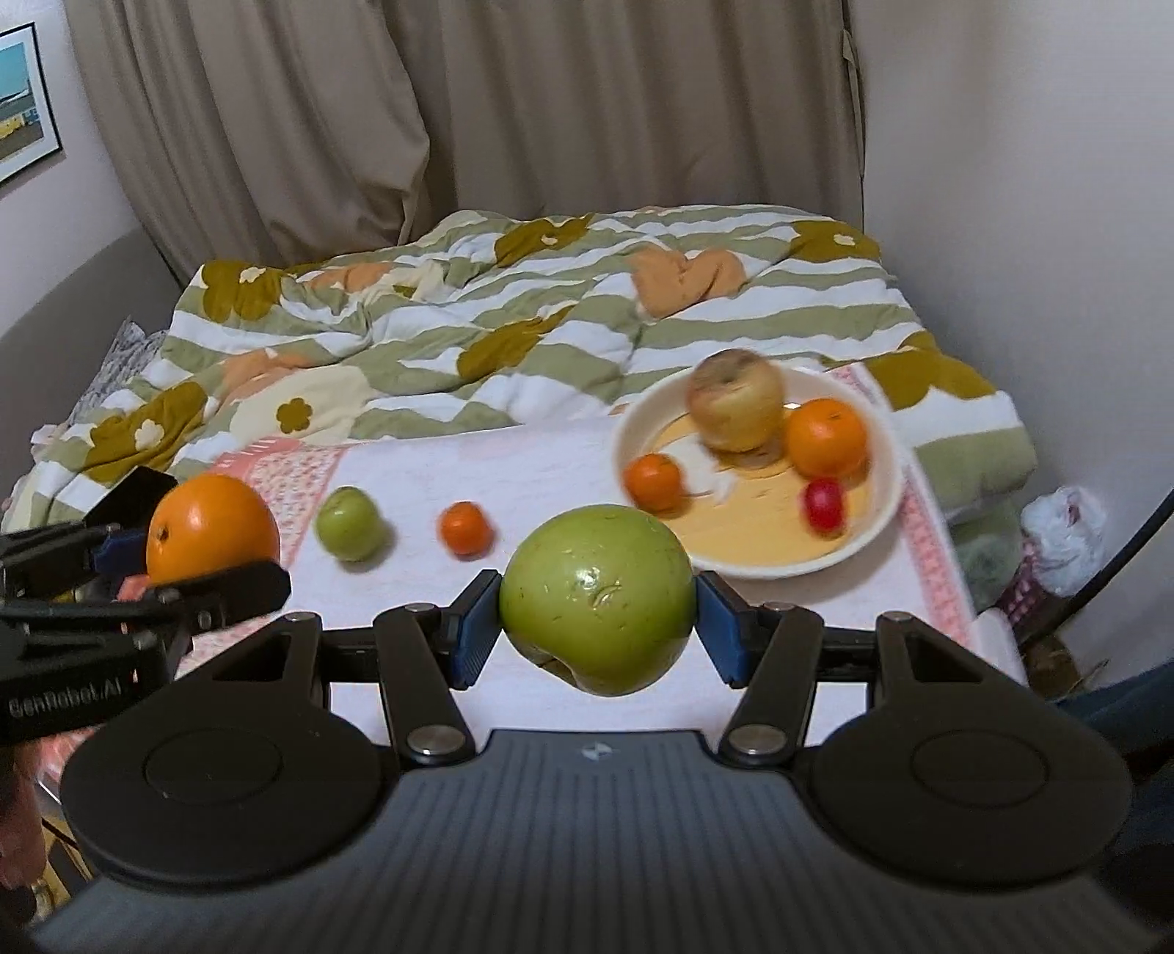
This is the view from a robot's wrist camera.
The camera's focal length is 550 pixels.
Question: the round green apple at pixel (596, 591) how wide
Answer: ~4.5 centimetres

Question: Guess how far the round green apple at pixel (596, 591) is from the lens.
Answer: ~11.4 centimetres

